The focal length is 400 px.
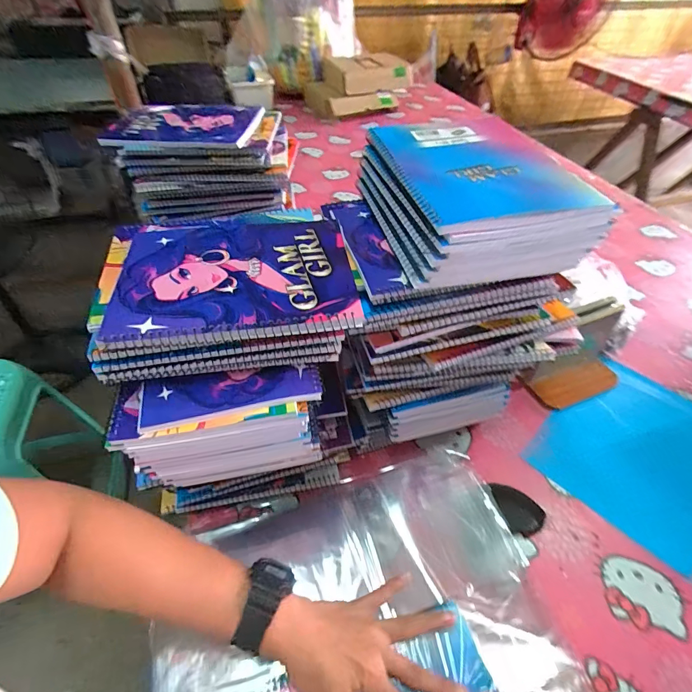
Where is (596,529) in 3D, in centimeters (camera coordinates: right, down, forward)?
(31.0, 22.7, 49.3)

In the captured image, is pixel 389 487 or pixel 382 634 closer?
pixel 382 634

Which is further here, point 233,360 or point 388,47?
point 388,47

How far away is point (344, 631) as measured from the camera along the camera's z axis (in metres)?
0.343

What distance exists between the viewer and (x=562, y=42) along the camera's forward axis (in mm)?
1963

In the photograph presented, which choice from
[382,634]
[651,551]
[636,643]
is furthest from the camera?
[651,551]

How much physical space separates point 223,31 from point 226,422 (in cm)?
214.2

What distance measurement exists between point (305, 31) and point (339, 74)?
0.228 metres

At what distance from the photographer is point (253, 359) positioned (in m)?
0.335

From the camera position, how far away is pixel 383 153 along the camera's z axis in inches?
16.03

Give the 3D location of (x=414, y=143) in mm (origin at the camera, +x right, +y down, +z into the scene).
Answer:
(68, -203, 399)

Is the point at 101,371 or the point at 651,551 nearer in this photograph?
the point at 101,371

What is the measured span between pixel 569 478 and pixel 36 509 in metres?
0.582

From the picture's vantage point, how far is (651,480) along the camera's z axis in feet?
1.759

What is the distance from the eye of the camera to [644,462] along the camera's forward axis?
553mm

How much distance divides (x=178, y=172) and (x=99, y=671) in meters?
0.657

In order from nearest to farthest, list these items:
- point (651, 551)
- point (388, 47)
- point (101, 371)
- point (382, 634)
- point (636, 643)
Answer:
point (101, 371) → point (382, 634) → point (636, 643) → point (651, 551) → point (388, 47)

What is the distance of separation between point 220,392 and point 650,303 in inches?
33.03

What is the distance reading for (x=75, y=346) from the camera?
174.9 centimetres

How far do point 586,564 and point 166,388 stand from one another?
503 millimetres

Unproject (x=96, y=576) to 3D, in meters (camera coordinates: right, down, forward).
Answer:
(-0.188, 0.174, 0.300)

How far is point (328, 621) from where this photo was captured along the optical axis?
13.57 inches

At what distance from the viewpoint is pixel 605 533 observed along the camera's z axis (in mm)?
489
